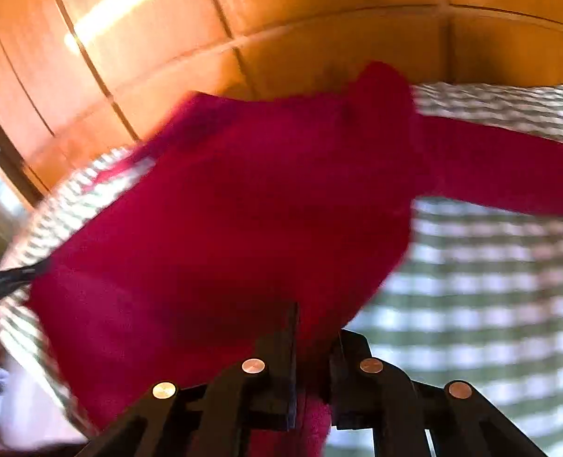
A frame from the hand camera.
Q: Does this frame include the check? Return a boolean.
A: True
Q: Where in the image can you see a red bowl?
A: There isn't a red bowl in this view.
Q: Is the spot at pixel [152, 72] nearer to the point the photo was taken from than the spot at pixel [431, 184]? Return a boolean.
A: False
